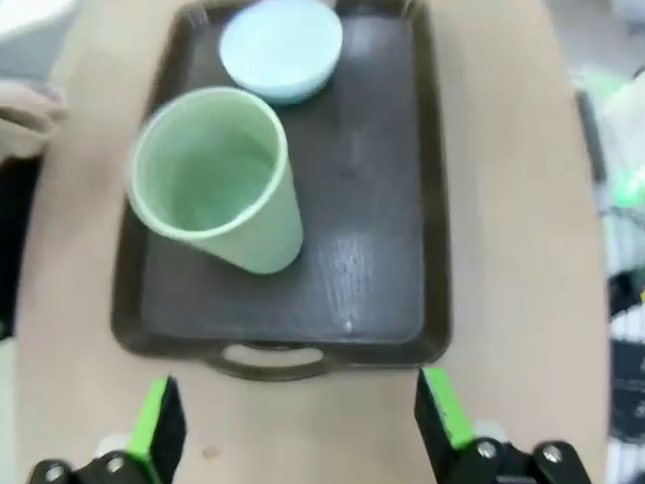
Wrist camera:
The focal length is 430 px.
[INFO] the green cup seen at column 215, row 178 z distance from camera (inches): 12
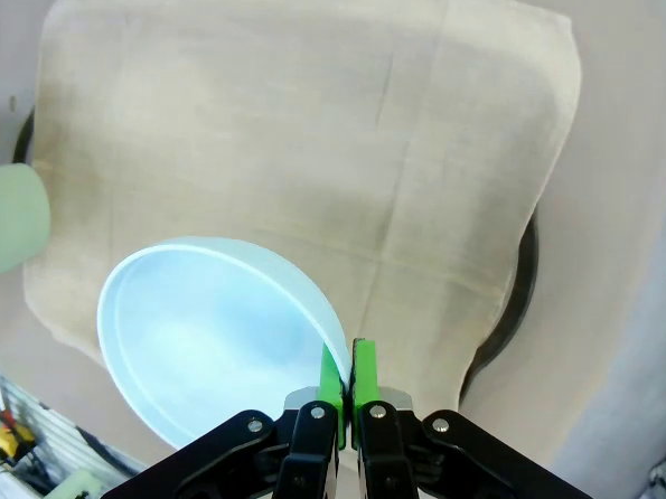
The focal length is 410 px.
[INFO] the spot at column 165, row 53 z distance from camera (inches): 10
